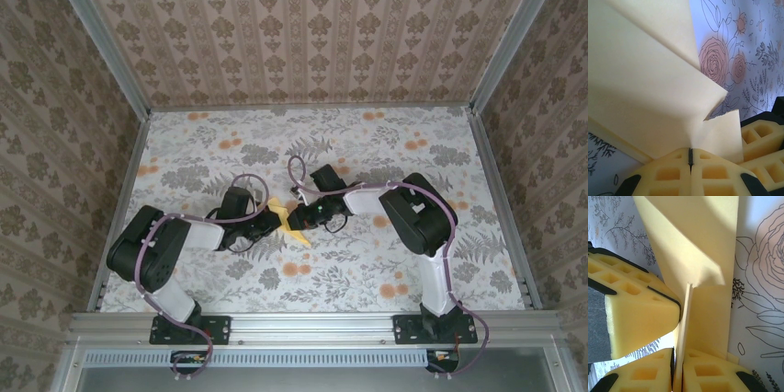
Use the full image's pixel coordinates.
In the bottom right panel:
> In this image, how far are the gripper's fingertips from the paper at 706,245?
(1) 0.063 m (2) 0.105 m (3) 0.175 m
(1)
